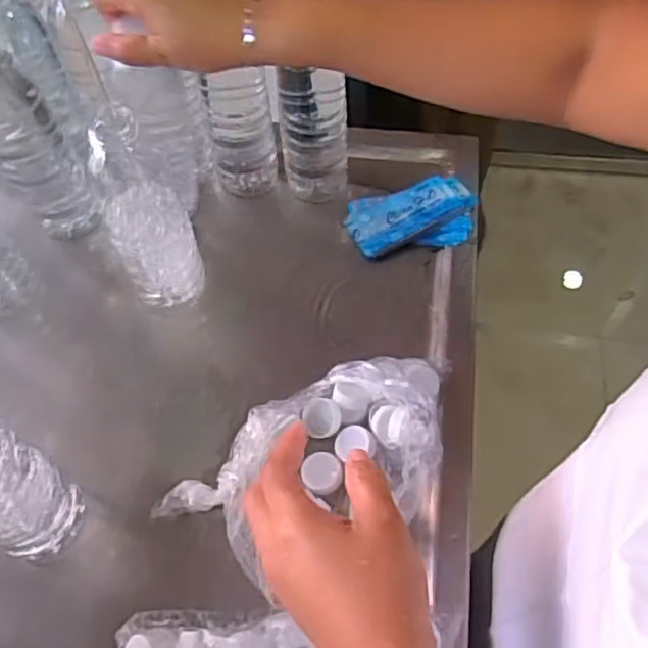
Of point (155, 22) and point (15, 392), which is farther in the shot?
point (15, 392)

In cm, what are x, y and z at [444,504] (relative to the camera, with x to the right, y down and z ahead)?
(9.4, 13.6, 51.3)

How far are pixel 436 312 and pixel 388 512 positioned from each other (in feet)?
0.97

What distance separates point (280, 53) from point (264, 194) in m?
0.23

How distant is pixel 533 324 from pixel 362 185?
108.4cm

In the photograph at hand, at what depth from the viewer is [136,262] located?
545 mm

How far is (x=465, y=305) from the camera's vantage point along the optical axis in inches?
23.61

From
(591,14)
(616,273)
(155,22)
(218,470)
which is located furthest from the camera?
(616,273)

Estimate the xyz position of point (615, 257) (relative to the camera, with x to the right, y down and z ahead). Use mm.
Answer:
(741, -171, 1648)

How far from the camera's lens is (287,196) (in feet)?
2.20

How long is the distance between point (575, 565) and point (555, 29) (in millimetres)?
308

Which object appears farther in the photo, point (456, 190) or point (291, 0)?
point (456, 190)

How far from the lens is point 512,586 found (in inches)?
17.17

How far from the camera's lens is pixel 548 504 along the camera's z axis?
15.61 inches

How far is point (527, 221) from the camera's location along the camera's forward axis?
5.673 ft

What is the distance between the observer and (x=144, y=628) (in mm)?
478

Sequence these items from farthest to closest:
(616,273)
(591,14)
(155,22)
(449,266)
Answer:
(616,273) > (449,266) > (155,22) > (591,14)

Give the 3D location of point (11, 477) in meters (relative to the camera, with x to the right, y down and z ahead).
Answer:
(-0.187, 0.091, 0.425)

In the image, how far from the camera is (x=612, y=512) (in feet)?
0.94

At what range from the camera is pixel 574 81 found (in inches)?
16.04

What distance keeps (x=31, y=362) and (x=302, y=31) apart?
1.321 feet

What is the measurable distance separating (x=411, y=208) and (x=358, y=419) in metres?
0.22

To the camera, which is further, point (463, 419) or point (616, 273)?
point (616, 273)
